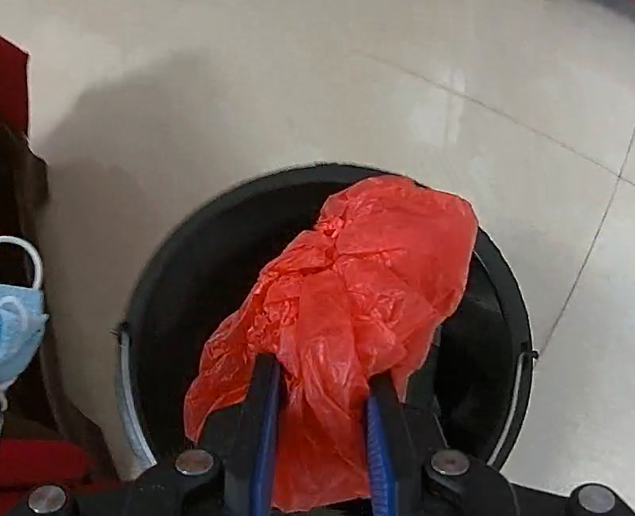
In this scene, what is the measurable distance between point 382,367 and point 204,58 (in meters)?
0.71

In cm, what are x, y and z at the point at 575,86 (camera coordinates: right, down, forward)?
(36.0, -23.6, 58.1)

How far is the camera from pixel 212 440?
9.1cm

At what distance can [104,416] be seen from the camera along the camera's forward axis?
1.690 feet

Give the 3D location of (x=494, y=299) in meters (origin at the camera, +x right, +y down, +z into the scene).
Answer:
(0.102, 0.024, 0.268)

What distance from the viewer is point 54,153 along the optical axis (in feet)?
2.26

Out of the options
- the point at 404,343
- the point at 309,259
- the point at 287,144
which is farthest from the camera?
the point at 287,144

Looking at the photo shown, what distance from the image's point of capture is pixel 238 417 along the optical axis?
9.7cm

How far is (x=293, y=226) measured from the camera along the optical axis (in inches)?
13.51

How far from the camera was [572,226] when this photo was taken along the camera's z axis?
0.51 metres

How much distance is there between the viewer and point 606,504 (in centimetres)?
6.4

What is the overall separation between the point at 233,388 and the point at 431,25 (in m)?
0.69

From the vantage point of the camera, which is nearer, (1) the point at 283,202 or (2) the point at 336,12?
(1) the point at 283,202

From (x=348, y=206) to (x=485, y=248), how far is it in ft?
0.52

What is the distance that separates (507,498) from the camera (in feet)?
0.23

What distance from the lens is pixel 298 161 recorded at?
0.60m

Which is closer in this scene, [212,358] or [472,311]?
[212,358]

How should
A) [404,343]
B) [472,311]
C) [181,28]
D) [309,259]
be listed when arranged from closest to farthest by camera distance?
[404,343] → [309,259] → [472,311] → [181,28]

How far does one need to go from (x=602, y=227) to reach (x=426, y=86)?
29.5 centimetres

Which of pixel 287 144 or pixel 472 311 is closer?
pixel 472 311

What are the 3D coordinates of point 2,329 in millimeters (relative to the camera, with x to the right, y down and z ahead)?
(-96, 23, 125)

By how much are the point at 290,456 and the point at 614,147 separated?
0.61 meters

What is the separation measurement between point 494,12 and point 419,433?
2.432 feet
